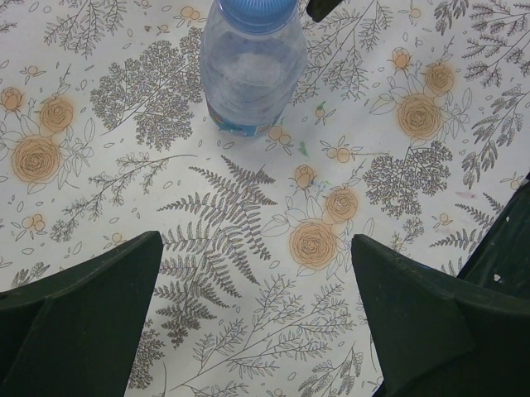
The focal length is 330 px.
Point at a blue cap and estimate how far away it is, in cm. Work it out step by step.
Location: (258, 16)
Edge pixels: (224, 16), (290, 16)
Apparent span = 290 − 224 = 66 px
Physical span ≈ 2.5 cm
Depth = focal length × physical span ÷ apparent span = 330 × 2.5 ÷ 66 = 12.5 cm
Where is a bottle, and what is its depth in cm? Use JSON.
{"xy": [252, 45], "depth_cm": 13.4}
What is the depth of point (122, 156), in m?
0.267
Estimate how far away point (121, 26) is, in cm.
27.7
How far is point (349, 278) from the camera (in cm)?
26.8
